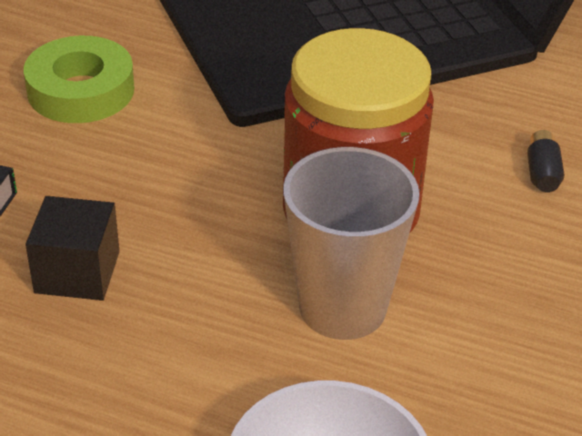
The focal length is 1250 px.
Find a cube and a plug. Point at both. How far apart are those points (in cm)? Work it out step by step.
Cube: at (73, 248), depth ~ 63.5 cm
Plug: at (545, 162), depth ~ 72.2 cm
Gap across the image ~ 26.2 cm
Depth gap = 72.2 - 63.5 = 8.7 cm
Straight-line distance = sqrt(gap across the image**2 + depth gap**2) = sqrt(26.2**2 + 8.7**2) = 27.6 cm
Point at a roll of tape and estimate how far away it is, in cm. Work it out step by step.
Position in the image: (79, 94)
Edge pixels: (25, 84), (133, 73)
Size in pixels = sqrt((133 - 25)**2 + (84 - 73)**2) = 109 px
True size ~ 6.6 cm
Distance from the camera = focal length * true size / size in pixels = 1250 * 6.6 / 109 = 75.7 cm
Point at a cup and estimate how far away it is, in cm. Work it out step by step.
Position in the image: (341, 261)
Edge pixels: (312, 328), (363, 149)
Size in pixels = sqrt((363 - 312)**2 + (328 - 149)**2) = 186 px
True size ~ 9.7 cm
Distance from the camera = focal length * true size / size in pixels = 1250 * 9.7 / 186 = 65.2 cm
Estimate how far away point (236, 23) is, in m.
0.834
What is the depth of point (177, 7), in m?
0.846
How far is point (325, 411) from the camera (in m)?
0.587
